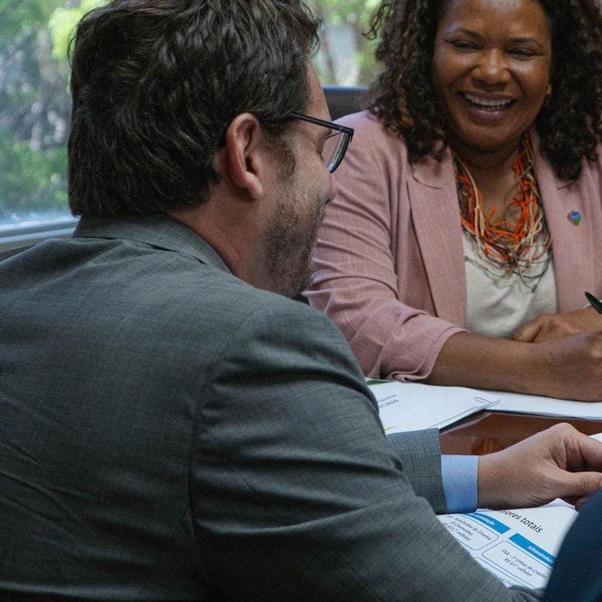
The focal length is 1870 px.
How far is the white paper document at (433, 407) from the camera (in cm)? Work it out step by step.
Endpoints: (379, 408), (498, 399)
Physical span ≈ 11.1 cm
Span in the image = √((498 − 379)² + (408 − 399)²) = 119 px
Distance from the camera = focal length × physical span / span in the image = 1870 × 11.1 / 119 = 174.4 cm
